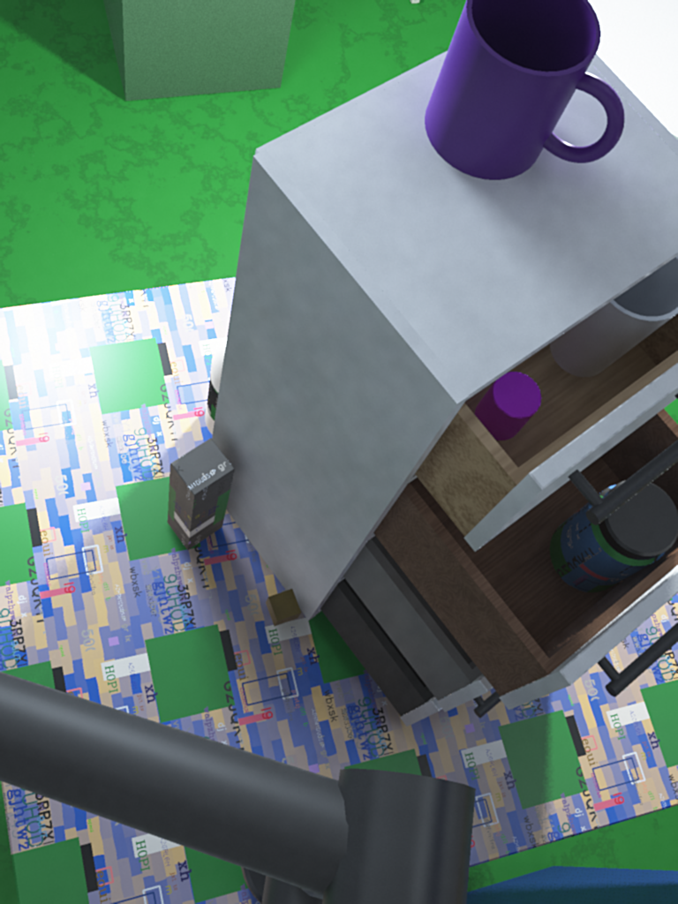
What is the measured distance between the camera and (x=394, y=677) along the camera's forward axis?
39.58 inches

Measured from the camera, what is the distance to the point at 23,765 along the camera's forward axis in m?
0.63

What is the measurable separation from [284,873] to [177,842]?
7.3 cm

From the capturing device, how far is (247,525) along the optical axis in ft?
3.56

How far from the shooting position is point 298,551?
0.98m

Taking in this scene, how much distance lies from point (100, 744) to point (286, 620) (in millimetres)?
463

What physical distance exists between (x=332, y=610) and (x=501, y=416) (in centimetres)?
43.5

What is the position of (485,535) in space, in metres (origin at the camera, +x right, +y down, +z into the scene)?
(0.096, 0.055, 0.656)

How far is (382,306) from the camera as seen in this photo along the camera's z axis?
57.7 centimetres

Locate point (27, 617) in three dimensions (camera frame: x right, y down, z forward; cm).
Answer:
(-32.4, 17.2, 104.3)

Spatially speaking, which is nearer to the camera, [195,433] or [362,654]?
[362,654]

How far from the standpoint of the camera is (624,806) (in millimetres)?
1078

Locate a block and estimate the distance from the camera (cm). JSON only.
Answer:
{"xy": [282, 607], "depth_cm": 106.5}

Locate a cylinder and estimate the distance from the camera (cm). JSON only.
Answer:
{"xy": [508, 405], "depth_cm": 68.0}

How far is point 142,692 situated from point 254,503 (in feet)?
0.75

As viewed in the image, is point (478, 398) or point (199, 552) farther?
point (199, 552)

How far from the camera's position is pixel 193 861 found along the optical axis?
986mm

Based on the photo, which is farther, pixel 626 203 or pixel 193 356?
pixel 193 356

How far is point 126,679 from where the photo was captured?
1.04 meters
